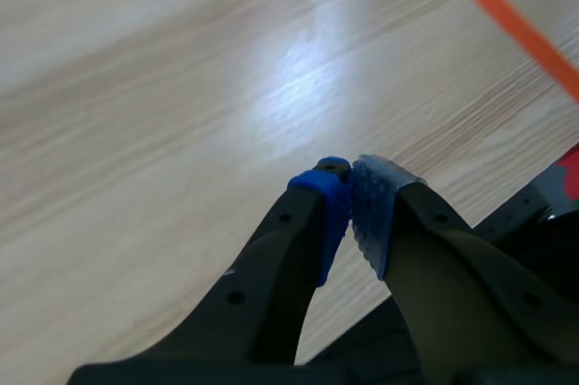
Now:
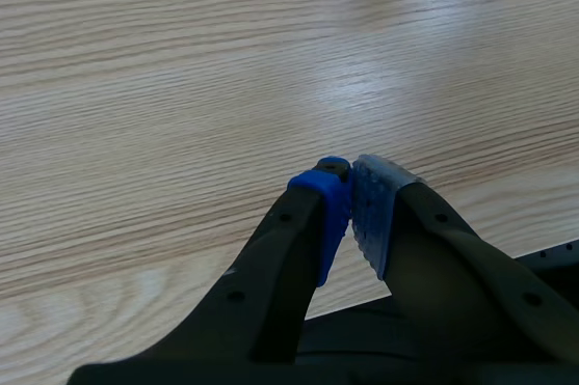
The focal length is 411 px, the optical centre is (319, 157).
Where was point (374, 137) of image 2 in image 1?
hidden
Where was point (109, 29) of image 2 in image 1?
[25, 204]
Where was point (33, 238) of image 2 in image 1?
out of view
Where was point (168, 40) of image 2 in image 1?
[83, 193]
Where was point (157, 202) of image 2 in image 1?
[121, 339]
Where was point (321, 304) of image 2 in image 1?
hidden
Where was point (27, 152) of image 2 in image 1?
out of view
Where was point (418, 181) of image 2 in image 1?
on the gripper
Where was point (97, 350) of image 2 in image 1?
out of view
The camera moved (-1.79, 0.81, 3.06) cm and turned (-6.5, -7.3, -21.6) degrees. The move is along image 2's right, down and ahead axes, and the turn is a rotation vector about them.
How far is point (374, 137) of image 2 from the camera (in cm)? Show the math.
In image 1: hidden, so can't triangulate
Depth by eye ≈ 18.4 cm
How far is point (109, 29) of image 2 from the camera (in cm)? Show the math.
In image 1: (25, 204)
Lens distortion: small
Without the rotation = (25, 204) rotated by (6.5, 7.3, 21.6) degrees = (106, 62)
Parallax in y = 62 - 29 = 33 px
Pixels from centre = 62 - 157 = -95 px
Depth = (focal length · move down - pixels from centre · move ahead) / parallax = (411 · 0.81 - (-95) · 3.06) / 33 = (332.91 - (-290.7)) / 33 = 623.61 / 33 = 18.9 cm
